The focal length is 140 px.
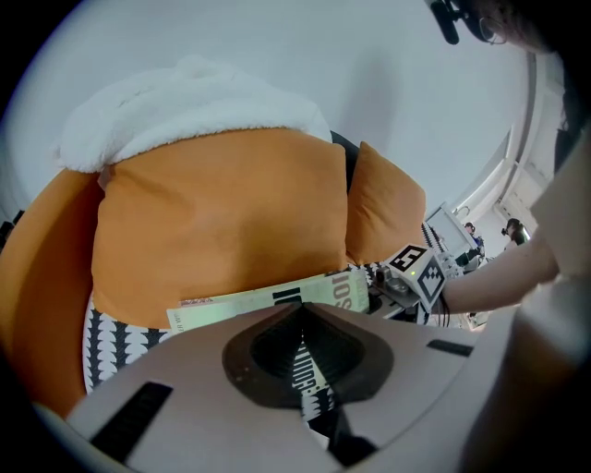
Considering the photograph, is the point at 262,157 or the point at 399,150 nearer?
the point at 262,157

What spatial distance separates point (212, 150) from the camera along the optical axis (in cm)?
15.7

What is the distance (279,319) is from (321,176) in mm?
246

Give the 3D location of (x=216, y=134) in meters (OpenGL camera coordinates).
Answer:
(-0.113, 0.143, -0.154)

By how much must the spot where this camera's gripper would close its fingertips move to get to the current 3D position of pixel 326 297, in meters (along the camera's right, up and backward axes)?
(0.037, -0.040, -0.091)

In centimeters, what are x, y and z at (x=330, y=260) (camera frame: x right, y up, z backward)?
(6.1, -4.6, -25.2)

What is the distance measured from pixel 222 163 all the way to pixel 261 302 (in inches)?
7.49

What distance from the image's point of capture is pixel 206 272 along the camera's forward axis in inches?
5.99

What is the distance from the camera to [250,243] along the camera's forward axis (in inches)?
7.15

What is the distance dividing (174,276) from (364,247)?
47.9cm

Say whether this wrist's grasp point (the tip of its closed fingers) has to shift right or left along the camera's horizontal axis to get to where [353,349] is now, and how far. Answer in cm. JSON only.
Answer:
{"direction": "right", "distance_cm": 1.9}

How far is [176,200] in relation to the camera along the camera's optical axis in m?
0.145

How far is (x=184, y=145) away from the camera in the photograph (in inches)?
5.48

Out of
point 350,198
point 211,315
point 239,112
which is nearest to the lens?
point 211,315

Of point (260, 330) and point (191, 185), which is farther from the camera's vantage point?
point (191, 185)

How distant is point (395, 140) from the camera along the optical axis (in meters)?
0.435

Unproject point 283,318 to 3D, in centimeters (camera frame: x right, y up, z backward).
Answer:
(-0.8, -5.2, -8.0)

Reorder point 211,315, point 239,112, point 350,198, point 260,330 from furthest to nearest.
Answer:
point 350,198 → point 239,112 → point 211,315 → point 260,330

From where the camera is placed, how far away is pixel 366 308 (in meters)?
0.219

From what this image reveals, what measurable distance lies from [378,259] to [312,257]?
15.18 inches

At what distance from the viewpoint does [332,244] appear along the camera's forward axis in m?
0.258

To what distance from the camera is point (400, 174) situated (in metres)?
0.395

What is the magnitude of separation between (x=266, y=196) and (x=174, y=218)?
127 millimetres

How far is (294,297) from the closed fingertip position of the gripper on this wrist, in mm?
78

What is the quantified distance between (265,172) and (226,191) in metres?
0.064

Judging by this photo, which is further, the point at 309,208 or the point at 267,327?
the point at 309,208

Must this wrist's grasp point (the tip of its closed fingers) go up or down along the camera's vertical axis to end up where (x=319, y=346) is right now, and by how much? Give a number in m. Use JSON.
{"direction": "down", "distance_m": 0.023}
